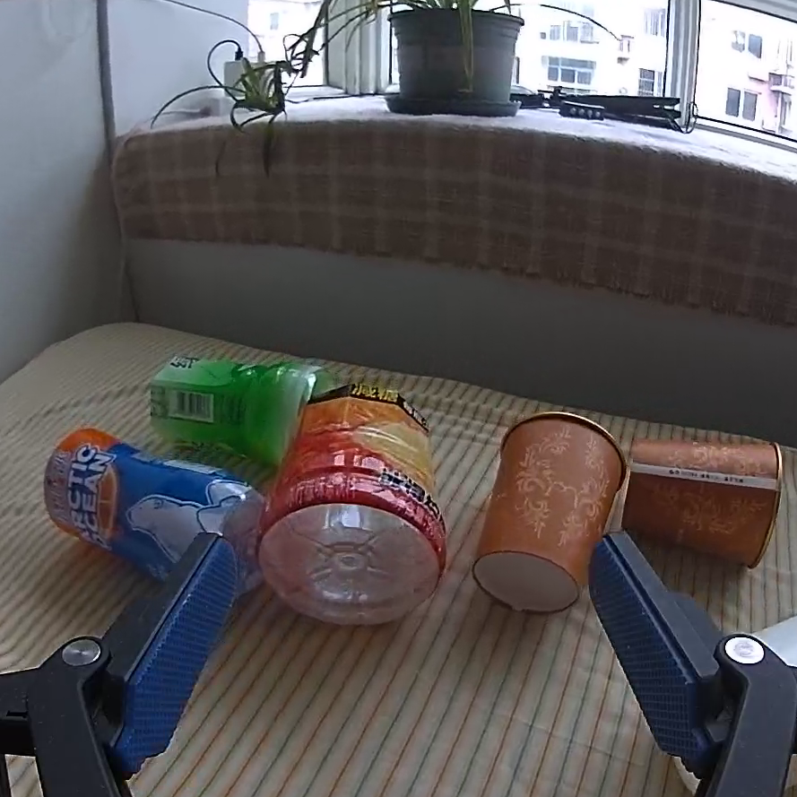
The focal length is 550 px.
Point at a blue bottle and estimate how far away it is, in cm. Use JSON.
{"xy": [137, 505], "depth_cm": 23.4}
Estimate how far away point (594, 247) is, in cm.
44.4
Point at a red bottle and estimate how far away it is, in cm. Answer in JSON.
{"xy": [361, 514], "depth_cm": 21.1}
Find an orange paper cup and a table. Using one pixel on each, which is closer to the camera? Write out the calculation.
Orange paper cup: at (550, 514), depth ≈ 24.0 cm
Table: at (424, 783), depth ≈ 18.2 cm
Comparison: 18.2 < 24.0
Closer to the camera: table
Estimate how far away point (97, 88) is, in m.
0.51
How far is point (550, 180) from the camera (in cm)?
42.9
